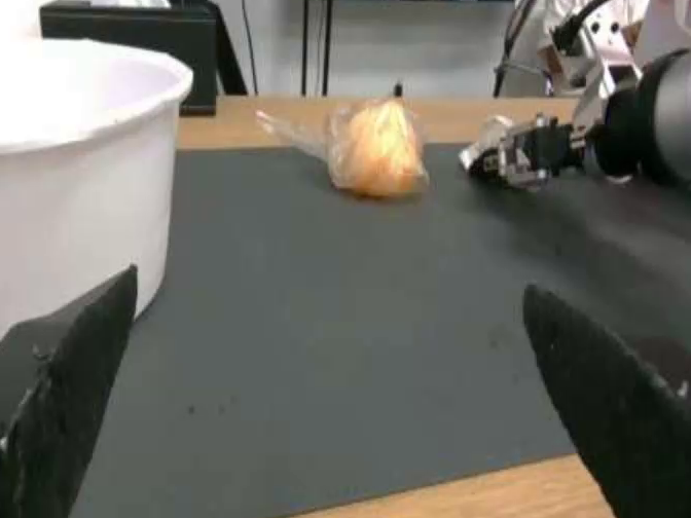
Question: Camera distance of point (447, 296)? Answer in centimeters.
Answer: About 32.3 cm from the camera.

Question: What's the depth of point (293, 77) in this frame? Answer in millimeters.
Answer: Its depth is about 2989 mm.

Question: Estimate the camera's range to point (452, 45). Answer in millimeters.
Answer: I'd estimate 3269 mm.

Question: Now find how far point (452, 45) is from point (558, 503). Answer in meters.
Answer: Around 3.294 m.

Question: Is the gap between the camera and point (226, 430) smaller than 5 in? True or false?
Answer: false

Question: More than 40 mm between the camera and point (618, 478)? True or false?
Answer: true

